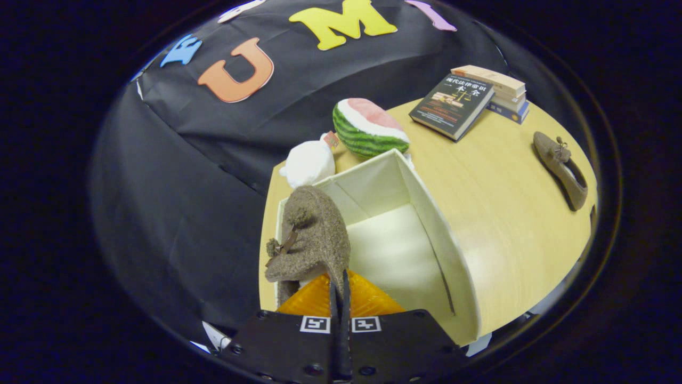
The distance from the camera to point [457, 128] comes out to 0.316 meters.
The distance from the camera to point [461, 113] is 0.309 meters.
Measured from the camera, point [419, 170] is 0.362 meters away.
In the real scene, point [457, 128] and point [246, 224] are separated by 0.965 meters, point to point.
